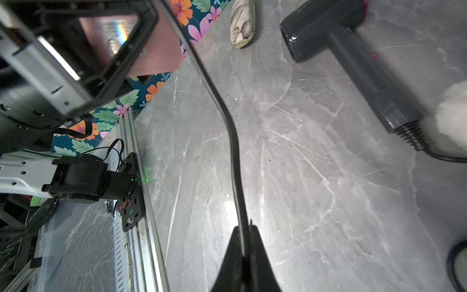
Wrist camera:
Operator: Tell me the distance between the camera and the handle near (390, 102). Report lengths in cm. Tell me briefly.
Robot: Estimated at 19.5 cm.
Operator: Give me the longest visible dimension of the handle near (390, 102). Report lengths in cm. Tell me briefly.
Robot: Around 16.3 cm, longest side.
